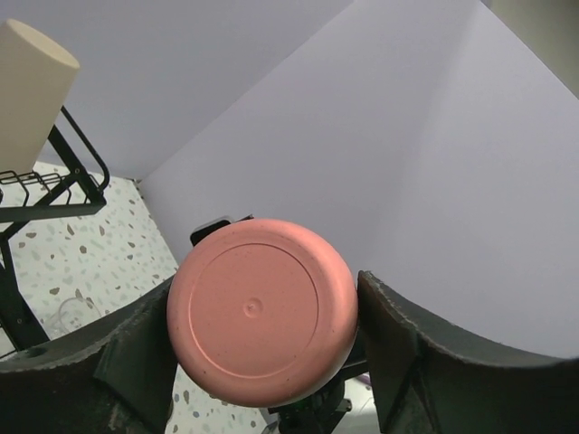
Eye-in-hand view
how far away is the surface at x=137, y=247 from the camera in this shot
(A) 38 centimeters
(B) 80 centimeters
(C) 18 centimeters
B
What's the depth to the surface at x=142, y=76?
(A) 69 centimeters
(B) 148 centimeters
A
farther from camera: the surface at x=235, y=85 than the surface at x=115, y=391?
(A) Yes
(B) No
A
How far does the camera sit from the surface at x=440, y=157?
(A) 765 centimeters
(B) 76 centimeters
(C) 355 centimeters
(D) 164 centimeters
B
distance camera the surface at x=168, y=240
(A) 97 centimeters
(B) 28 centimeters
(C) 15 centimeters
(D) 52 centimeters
A
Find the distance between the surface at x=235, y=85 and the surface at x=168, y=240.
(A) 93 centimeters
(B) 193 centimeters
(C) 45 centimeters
C
